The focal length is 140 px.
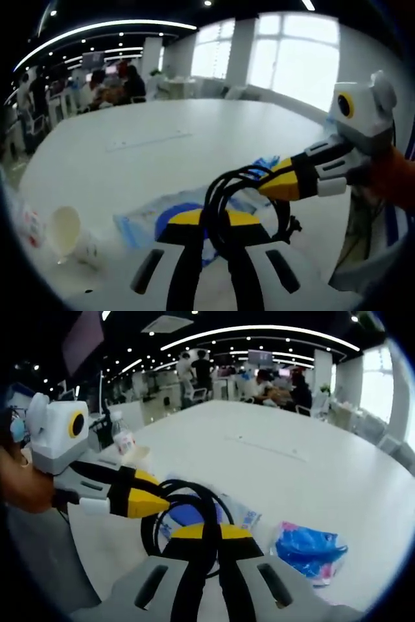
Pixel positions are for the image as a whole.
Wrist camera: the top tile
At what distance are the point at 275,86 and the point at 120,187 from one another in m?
2.626

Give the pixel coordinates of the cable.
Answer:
(223, 188)

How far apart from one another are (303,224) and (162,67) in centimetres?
700.0

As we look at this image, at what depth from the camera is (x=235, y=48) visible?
2408mm

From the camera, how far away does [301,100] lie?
1801 millimetres

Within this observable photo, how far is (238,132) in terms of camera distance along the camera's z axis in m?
0.573

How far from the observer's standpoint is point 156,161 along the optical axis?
0.326 meters

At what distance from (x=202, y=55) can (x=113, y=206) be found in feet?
14.340

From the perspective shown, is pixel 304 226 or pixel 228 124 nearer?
pixel 304 226

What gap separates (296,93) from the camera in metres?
1.834

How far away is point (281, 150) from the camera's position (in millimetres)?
481

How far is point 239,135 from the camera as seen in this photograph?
53.7 centimetres

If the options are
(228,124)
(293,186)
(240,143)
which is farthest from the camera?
(228,124)

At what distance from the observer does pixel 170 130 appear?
19.55 inches

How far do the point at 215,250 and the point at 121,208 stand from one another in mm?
176

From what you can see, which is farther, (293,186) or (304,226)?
(304,226)

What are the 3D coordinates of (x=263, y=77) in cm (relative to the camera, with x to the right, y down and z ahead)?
(96.0, -143.9, 225.0)

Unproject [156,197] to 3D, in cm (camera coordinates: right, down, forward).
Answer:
(-10.5, 8.6, 23.4)
